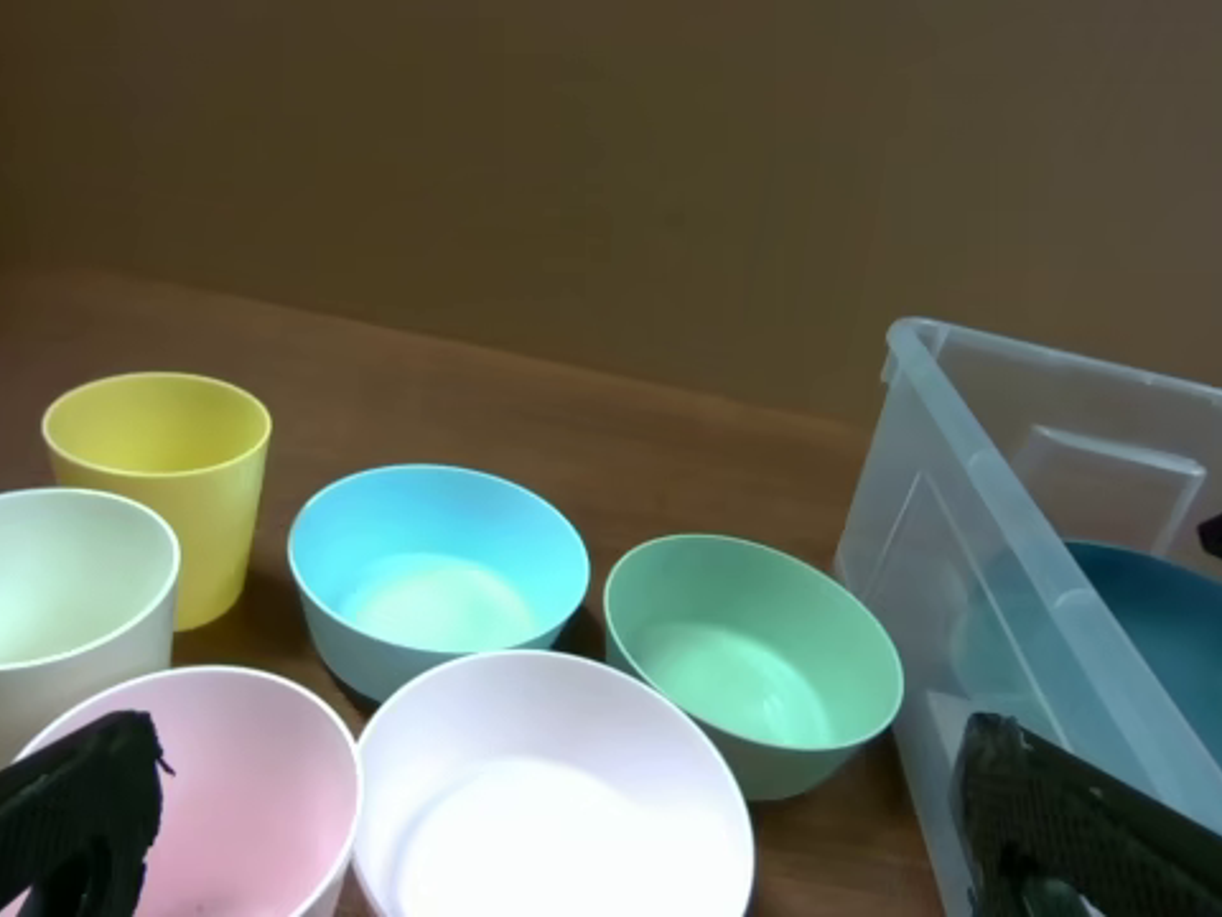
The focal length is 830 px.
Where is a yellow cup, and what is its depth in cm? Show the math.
Pixel: (156, 434)
Opposite edges: (108, 378), (249, 552)
Size in the image = sqrt((249 - 108)**2 + (552 - 378)**2) = 224 px
True size ~ 8.6 cm
Distance from the camera = focal length * true size / size in the image = 830 * 8.6 / 224 = 31.9 cm
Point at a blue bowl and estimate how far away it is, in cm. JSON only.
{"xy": [439, 559], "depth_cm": 38.8}
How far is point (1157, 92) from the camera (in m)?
0.510
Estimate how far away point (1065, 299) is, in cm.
57.6
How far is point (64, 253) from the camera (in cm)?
61.5
